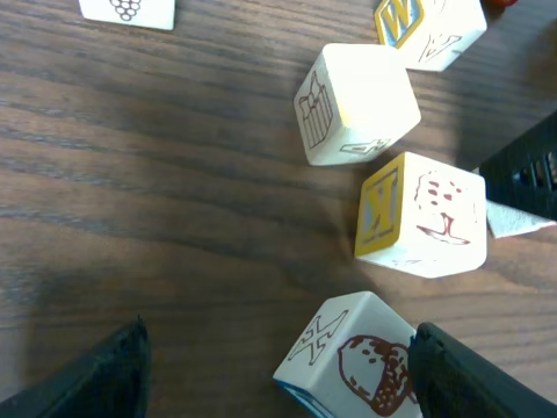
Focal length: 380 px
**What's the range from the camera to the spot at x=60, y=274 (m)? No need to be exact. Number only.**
0.11

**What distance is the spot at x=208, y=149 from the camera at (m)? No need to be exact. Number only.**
0.13

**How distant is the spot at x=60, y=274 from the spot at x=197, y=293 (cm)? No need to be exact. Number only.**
4

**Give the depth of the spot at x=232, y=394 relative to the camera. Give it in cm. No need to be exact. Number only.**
11

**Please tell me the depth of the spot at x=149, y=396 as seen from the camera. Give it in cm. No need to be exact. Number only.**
10

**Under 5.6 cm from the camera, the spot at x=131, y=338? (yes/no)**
no

